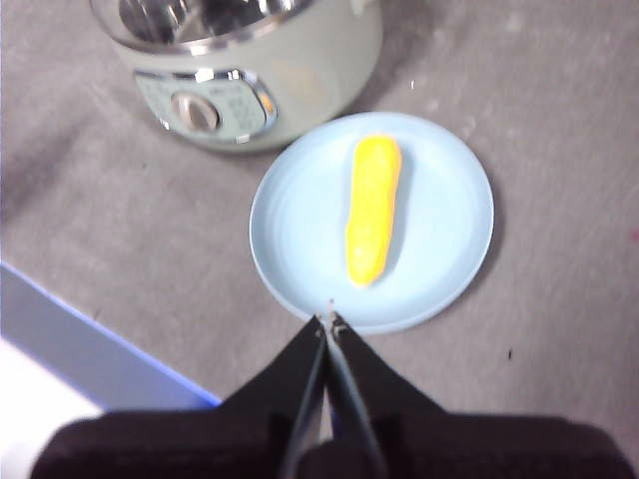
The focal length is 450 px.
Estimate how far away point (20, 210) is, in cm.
48.3
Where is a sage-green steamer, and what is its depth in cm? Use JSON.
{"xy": [301, 60], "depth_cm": 35.6}
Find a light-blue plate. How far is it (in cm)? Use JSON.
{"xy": [444, 214], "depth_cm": 37.8}
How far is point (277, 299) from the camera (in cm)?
37.8
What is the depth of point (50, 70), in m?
0.586
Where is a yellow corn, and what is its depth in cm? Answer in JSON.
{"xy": [371, 209], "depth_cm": 35.8}
